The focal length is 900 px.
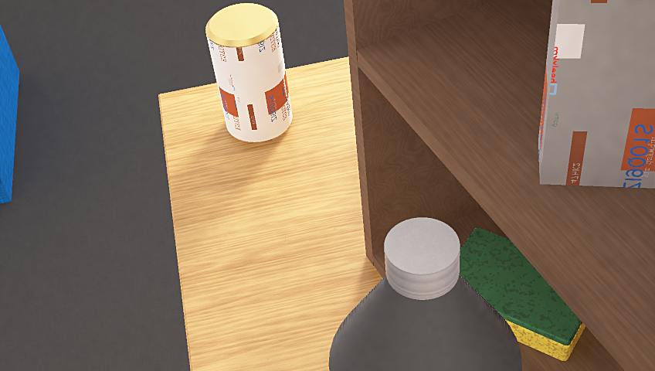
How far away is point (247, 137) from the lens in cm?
87.3

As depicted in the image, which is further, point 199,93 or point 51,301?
point 51,301

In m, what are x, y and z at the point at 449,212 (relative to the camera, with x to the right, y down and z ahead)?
(0.103, 0.023, 0.760)

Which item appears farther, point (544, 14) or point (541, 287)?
point (541, 287)

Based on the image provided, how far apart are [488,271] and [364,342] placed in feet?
1.062

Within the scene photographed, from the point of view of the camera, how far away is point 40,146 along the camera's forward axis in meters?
2.333

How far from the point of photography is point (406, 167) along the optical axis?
2.293 ft

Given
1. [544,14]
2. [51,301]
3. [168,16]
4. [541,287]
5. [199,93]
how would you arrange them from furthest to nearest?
[168,16], [51,301], [199,93], [541,287], [544,14]

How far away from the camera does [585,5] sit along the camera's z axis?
1.363 ft

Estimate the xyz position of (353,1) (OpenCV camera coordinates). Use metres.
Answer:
(0.016, -0.117, 0.576)

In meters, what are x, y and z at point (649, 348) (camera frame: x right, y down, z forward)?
(0.149, 0.076, 0.419)

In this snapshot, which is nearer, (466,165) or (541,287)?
(466,165)

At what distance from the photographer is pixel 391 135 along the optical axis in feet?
2.195

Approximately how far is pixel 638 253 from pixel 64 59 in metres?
2.361

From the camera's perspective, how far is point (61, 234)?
210.1 centimetres

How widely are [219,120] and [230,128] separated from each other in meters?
0.036

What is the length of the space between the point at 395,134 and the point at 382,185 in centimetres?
4.8

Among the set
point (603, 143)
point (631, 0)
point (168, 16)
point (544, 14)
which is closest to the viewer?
point (631, 0)

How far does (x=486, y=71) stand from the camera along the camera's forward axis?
1.885 feet

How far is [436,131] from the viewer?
539 millimetres

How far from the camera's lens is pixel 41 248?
2.075 m

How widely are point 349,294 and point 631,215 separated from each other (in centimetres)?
30.7

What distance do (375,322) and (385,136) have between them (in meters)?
0.302
